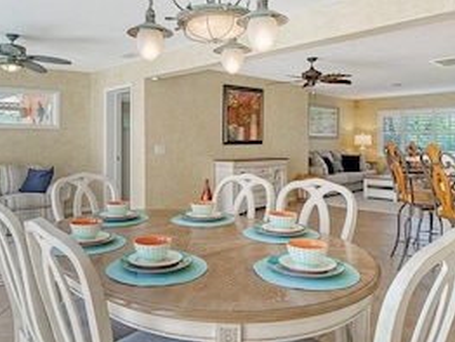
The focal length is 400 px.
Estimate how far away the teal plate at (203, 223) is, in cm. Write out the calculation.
Opposite edges: (171, 219), (234, 221)
True size ≈ 35.1 cm
Apparent size = √((234 − 171)² + (221 − 219)²) = 63 px
Distance from the camera = focal length × true size ÷ apparent size = 400 × 35.1 ÷ 63 = 222.9 cm
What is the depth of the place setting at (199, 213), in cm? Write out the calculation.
Opposite edges: (171, 218), (234, 218)
True size ≈ 35.7 cm
Apparent size = 234 − 171 = 63 px
Distance from the camera = focal length × true size ÷ apparent size = 400 × 35.7 ÷ 63 = 226.7 cm
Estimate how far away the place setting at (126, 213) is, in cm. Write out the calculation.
Opposite edges: (98, 216), (143, 212)
True size ≈ 25.6 cm
Apparent size = √((143 − 98)² + (216 − 212)²) = 45 px
Distance from the camera = focal length × true size ÷ apparent size = 400 × 25.6 ÷ 45 = 227.6 cm
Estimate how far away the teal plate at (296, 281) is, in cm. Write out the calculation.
Opposite edges: (252, 268), (360, 278)
True size ≈ 35.9 cm
Apparent size = √((360 − 252)² + (278 − 268)²) = 108 px
Distance from the camera = focal length × true size ÷ apparent size = 400 × 35.9 ÷ 108 = 133.0 cm
